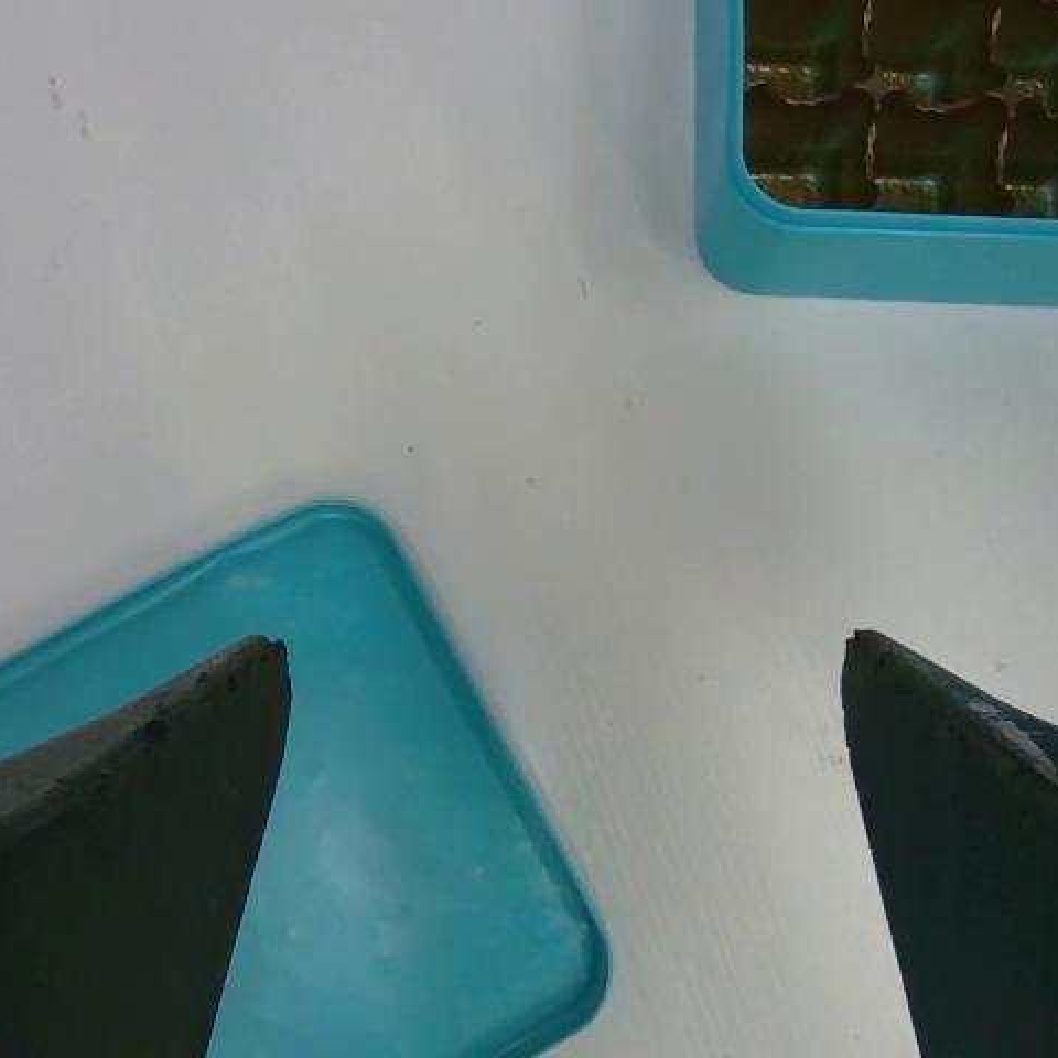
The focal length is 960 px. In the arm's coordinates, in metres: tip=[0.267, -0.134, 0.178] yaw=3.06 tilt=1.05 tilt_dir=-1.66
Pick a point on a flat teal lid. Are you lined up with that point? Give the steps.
Flat teal lid: at (353, 838)
Going straight down, the gripper lands at: (555, 675)
Error right in the image ~ -0.065 m
Error up in the image ~ -0.051 m
Image right, in the arm's axes = (cos(yaw), sin(yaw)) = (cos(3.06), sin(3.06)) = (-0.997, 0.082)
Image up, in the arm's axes = (-sin(yaw), cos(yaw)) = (-0.082, -0.997)
Move = error right * image right + error up * image up = -0.065 * (-0.997, 0.082) + (-0.051) * (-0.082, -0.997) = (0.069, 0.046) m
New position = tip + move = (0.267, -0.134) + (0.069, 0.046) = (0.336, -0.088) m
Length of the move = sqrt(0.069**2 + 0.046**2) = 0.083 m
Lined up (within 0.02 m)? 0.083 >= 0.02, so no
